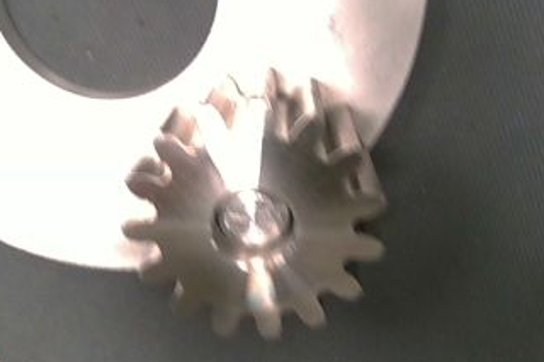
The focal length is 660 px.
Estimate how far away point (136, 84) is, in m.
0.156
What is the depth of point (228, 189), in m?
0.124
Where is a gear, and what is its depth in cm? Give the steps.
Position in the image: (262, 186)
Endpoints: (157, 250), (372, 169)
Size in the image = sqrt((372 - 157)^2 + (250 - 169)^2) = 230 px
True size ≈ 4.5 cm
Depth = focal length * true size / size in the image = 660 * 4.5 / 230 = 12.9 cm
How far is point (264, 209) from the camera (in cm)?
12.6
